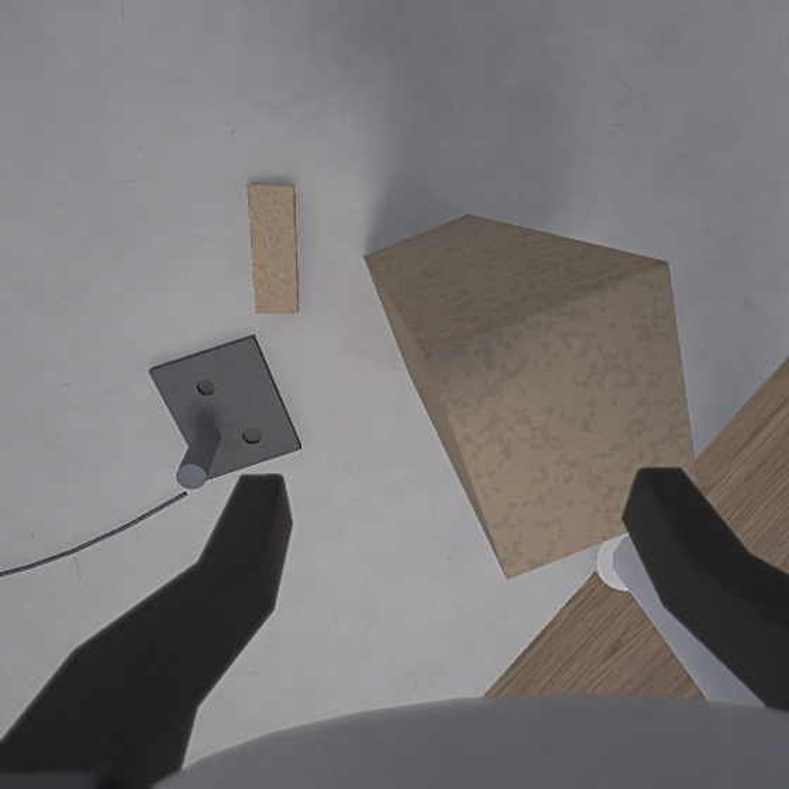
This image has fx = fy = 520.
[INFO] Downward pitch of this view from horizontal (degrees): 66°
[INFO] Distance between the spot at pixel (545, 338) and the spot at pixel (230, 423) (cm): 27 centimeters
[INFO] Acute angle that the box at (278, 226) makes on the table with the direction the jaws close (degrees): 87°
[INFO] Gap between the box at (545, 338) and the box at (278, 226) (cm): 4 centimeters
